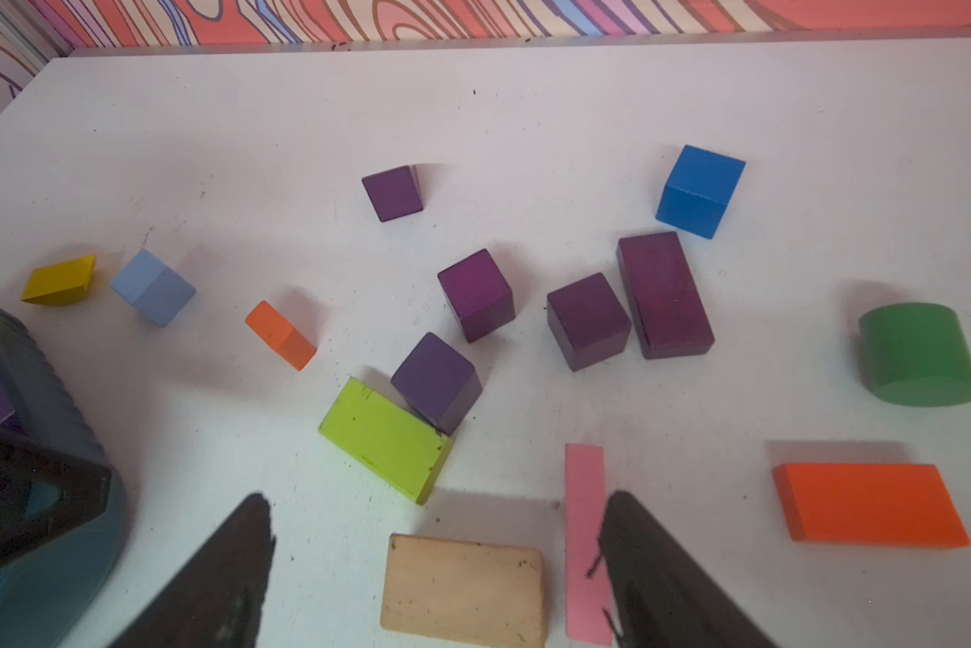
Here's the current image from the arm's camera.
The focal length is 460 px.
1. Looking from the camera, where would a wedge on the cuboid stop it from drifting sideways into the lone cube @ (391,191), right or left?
left
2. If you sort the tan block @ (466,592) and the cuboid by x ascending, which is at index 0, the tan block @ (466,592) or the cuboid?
the tan block
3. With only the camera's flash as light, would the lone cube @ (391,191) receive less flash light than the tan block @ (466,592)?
yes
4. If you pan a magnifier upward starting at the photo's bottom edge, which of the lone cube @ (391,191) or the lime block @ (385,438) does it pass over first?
the lime block
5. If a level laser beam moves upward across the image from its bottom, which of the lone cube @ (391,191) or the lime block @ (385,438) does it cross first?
the lime block
